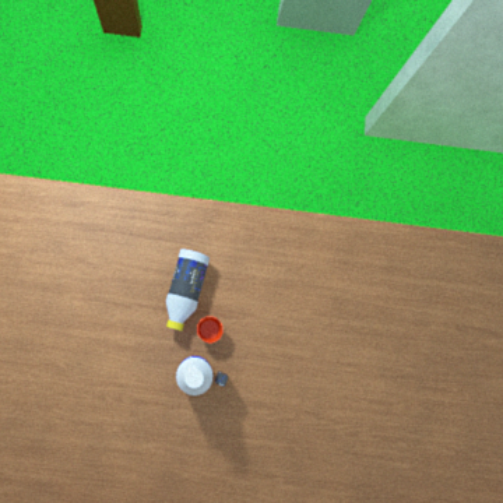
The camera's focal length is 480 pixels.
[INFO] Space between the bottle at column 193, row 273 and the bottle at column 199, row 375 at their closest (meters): 0.050
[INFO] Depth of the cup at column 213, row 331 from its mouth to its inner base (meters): 0.036
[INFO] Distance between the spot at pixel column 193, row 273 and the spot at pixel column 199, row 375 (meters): 0.193
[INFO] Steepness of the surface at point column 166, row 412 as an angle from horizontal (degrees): 0
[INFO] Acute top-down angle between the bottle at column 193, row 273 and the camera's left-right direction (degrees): 76
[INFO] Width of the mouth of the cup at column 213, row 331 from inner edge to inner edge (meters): 0.046
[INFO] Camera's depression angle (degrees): 78
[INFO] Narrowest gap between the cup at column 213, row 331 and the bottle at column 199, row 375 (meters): 0.029
